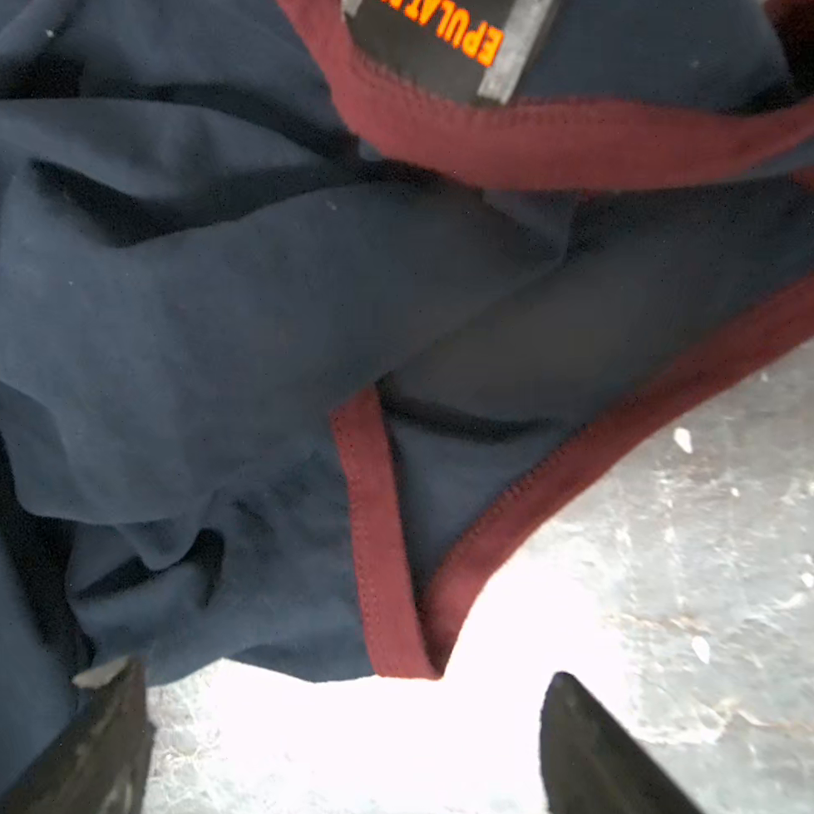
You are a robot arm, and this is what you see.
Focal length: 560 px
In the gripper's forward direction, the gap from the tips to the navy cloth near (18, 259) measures 8.5 centimeters.
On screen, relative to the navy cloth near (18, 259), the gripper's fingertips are lower.
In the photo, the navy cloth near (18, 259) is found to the left of the gripper.
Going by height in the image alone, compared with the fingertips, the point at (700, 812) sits lower.
